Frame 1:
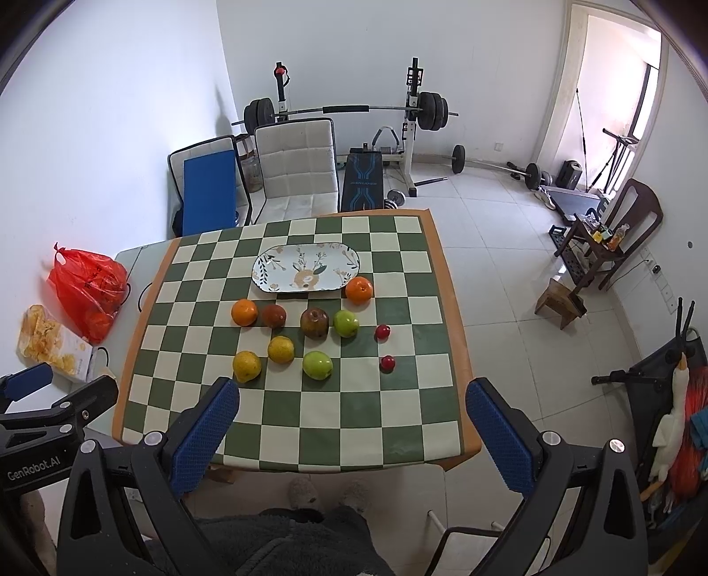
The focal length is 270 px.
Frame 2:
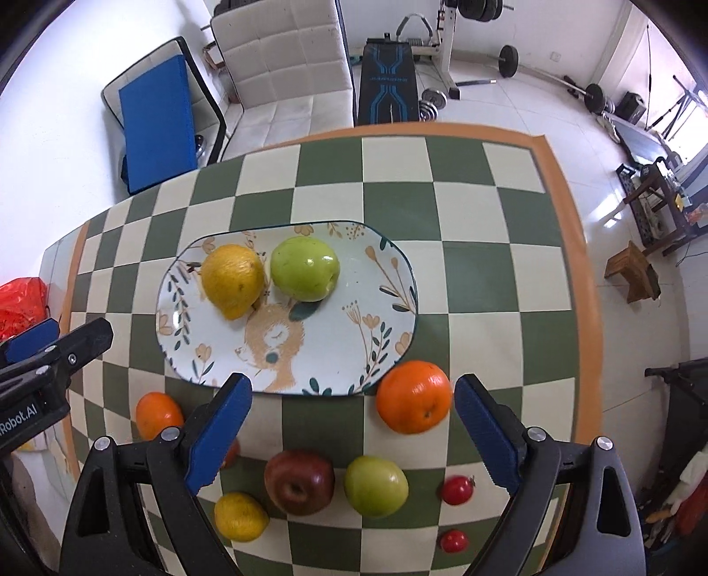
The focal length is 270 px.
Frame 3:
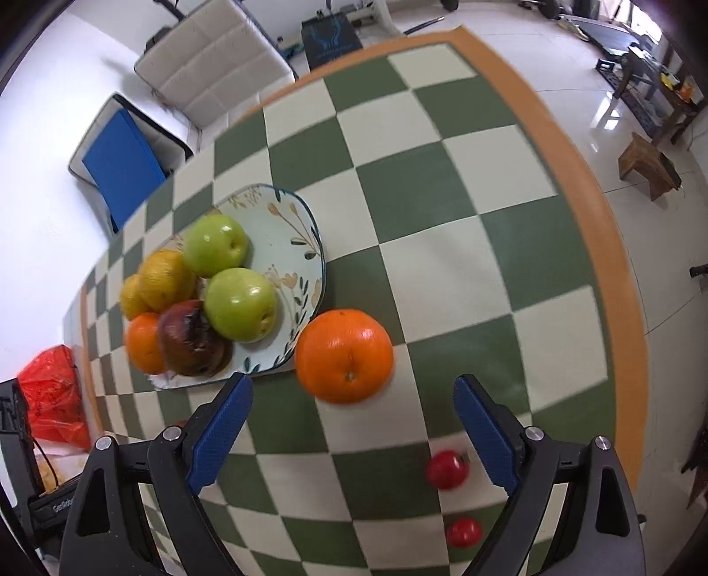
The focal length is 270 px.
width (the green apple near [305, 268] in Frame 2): 5.9 cm
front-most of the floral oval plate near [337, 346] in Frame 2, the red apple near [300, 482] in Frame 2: the red apple
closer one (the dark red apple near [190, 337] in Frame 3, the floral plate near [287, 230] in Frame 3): the dark red apple
